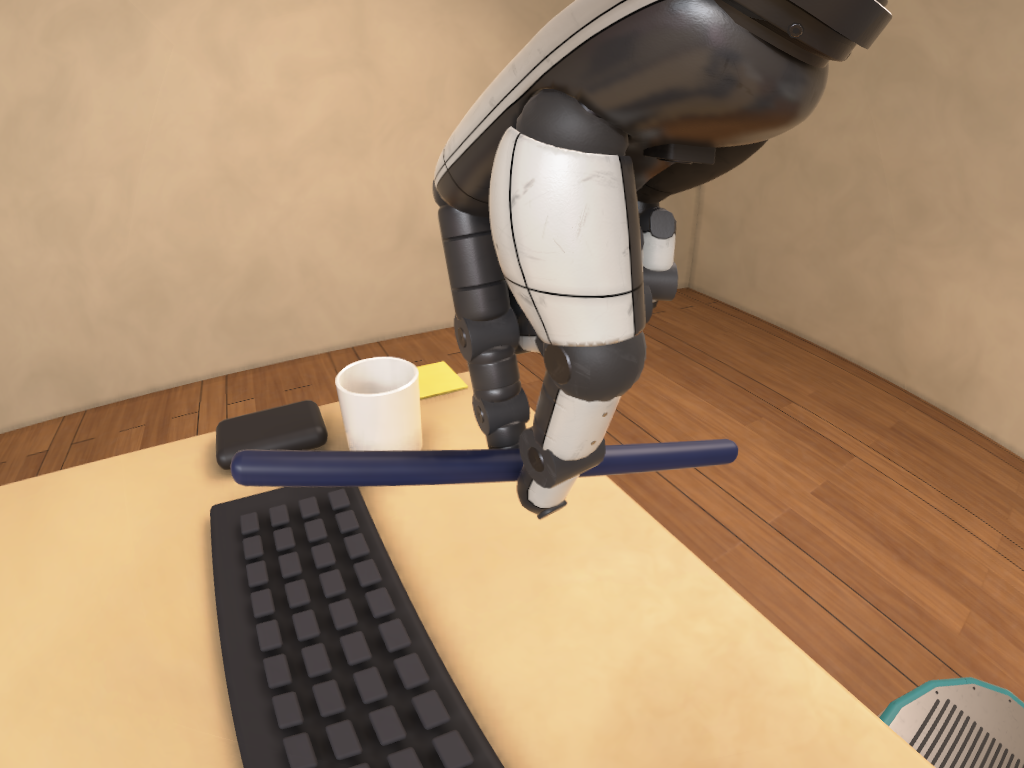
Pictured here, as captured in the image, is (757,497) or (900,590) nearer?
(900,590)

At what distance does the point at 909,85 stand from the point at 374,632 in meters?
3.20

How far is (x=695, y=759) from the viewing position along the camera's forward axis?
0.25 metres

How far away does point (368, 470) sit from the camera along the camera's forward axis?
0.625 ft

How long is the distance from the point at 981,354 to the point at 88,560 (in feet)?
10.71

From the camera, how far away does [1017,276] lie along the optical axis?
153.7 cm

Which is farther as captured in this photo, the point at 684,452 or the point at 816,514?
the point at 816,514

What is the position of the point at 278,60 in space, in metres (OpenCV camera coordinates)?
(-1.060, -1.469, 1.771)

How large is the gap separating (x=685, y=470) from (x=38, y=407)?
3.08 metres

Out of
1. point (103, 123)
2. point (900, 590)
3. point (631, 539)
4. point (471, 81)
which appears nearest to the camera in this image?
point (631, 539)

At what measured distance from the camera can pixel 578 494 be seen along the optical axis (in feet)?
1.65

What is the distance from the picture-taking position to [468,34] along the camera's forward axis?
6.973ft

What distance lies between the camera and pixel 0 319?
150.7cm

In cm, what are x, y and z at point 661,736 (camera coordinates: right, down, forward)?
(10.1, 23.9, 27.1)

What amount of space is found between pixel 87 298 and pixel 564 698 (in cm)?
259.1

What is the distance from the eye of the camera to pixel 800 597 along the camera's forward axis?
1.17 m

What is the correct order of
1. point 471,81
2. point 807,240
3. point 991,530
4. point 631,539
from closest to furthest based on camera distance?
point 631,539 < point 991,530 < point 471,81 < point 807,240

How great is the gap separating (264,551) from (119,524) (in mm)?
208

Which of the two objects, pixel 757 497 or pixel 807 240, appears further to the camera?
pixel 807 240

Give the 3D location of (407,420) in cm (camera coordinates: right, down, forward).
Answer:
(-10.9, 3.8, 51.6)

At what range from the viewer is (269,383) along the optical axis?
2.22 m

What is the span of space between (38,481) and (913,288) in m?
3.38

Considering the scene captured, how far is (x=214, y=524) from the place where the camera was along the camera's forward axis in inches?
16.17
